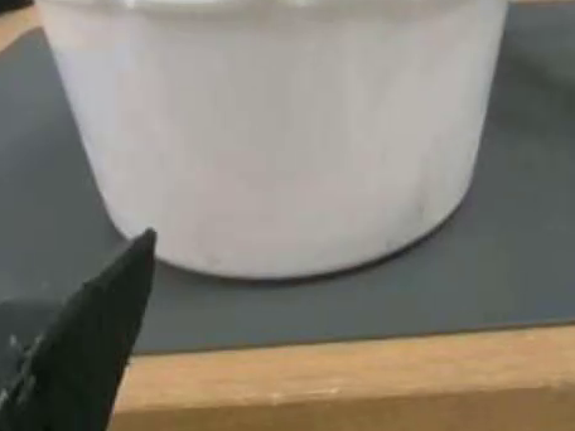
Prompt: Tell me how far into the scene point (295,203) sits, measured from the camera. I need it in millimeters. Digits only.
Response: 231

Prompt: the depth at point (507,272), in millimeters? Digits only.
Response: 243

Prompt: From the camera, how far is point (189,339), in millimeters? Digits only.
Response: 234

Prompt: Determine whether point (481,383) is located at a distance greater than 90 mm from the camera.
Response: Yep.

Prompt: Compare point (400,195) with point (232,81): which one is closer to the camera?
Response: point (232,81)

Prompt: Compute the depth of point (450,92) in camera coordinates. I need it in millimeters. Digits only.
Response: 234

Prompt: Find the real distance, not the image one, between point (400,195) and point (450,92). I need it in millimeters. Digits only.
Response: 36

Prompt: Estimate the real-world distance between point (232,81) and point (481,383). I need it in millimeters. Digits only.
Response: 114

